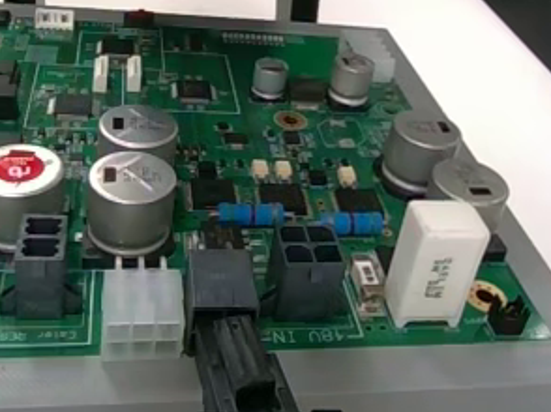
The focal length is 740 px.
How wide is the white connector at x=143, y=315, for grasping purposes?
14 millimeters
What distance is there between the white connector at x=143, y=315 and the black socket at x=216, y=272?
15 millimeters
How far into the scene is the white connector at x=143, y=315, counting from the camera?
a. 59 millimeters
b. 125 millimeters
b. 125 millimeters
